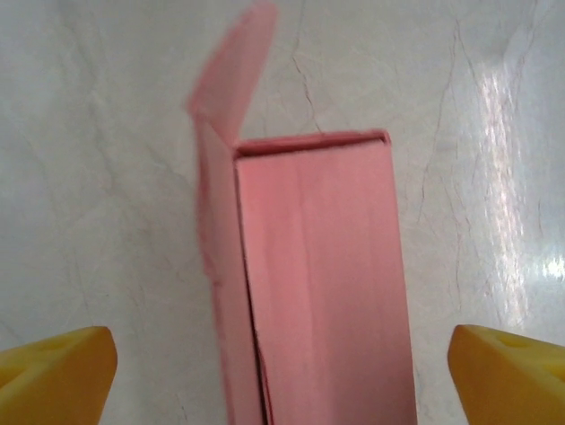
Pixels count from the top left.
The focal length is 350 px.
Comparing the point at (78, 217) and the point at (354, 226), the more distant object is the point at (78, 217).
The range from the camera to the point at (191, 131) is 8in.
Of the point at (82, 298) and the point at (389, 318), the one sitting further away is the point at (82, 298).
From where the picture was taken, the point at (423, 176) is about 7in away.
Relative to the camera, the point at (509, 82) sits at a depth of 7in.
